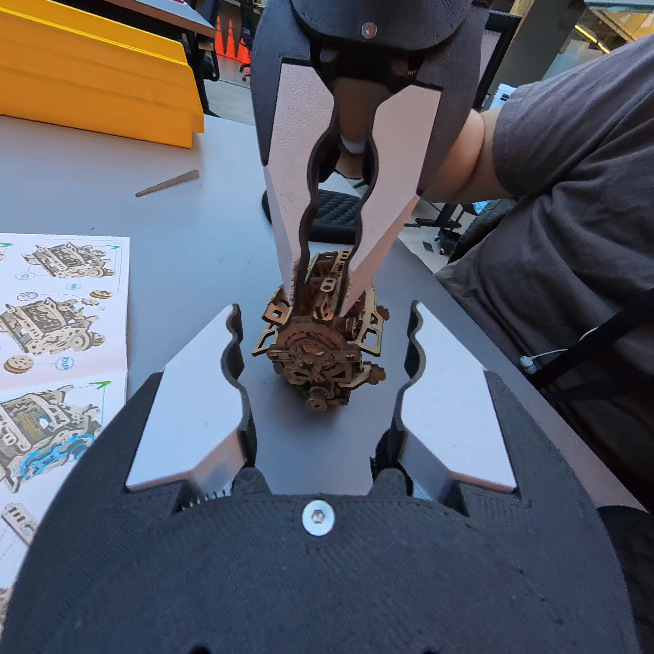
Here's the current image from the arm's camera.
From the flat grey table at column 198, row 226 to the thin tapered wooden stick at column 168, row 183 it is 9.7 centimeters.
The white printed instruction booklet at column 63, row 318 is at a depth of 17.7 centimeters.
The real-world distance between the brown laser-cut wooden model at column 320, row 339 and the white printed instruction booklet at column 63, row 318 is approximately 17.0 centimeters.
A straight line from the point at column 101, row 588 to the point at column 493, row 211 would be 70.2 centimeters long.
